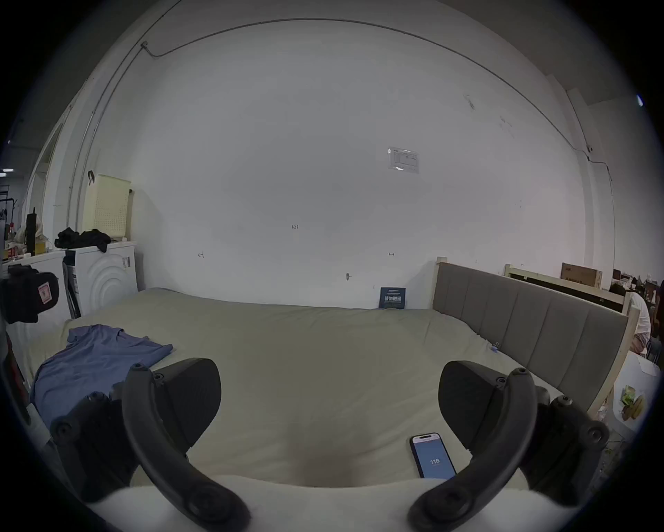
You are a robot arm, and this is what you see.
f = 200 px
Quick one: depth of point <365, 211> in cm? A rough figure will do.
Approximately 115 cm.
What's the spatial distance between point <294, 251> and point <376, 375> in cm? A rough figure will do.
Approximately 83 cm.
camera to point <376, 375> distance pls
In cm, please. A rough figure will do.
Approximately 53 cm.
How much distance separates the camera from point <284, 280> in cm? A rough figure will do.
Approximately 117 cm.
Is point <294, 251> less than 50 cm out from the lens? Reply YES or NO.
NO.
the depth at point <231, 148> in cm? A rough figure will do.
Approximately 104 cm.
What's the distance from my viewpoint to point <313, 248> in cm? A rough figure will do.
Approximately 116 cm.
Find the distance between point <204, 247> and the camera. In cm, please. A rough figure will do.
Approximately 111 cm.
